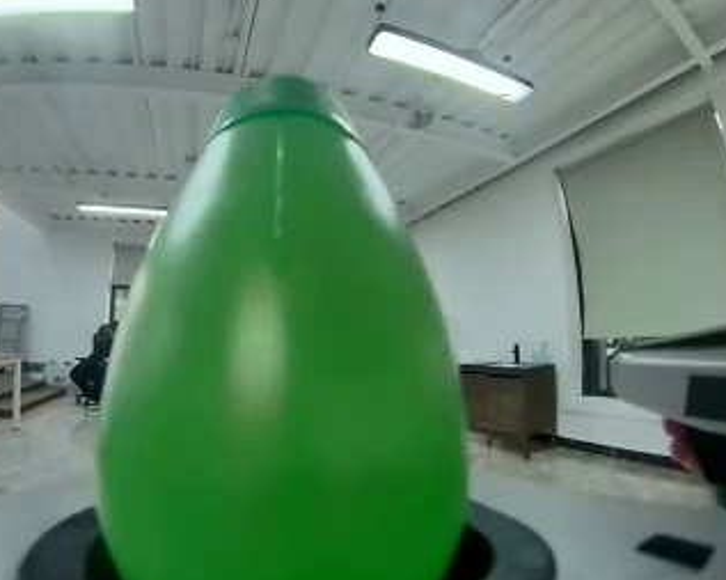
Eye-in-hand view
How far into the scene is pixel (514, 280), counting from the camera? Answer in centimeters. 365.2 cm
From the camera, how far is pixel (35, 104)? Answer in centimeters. 180.1 cm
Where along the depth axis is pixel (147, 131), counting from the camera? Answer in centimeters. 256.4 cm
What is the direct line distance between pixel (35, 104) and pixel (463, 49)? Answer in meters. 3.364 m
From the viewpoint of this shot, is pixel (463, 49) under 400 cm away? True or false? True
